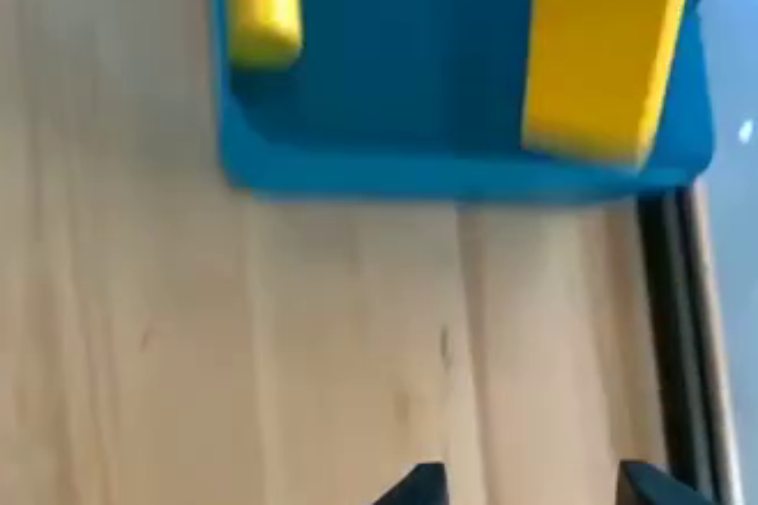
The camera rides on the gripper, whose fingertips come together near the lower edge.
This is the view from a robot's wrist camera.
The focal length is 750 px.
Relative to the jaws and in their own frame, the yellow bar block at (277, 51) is 8.1 cm left, 6.7 cm up and 20.1 cm forward.
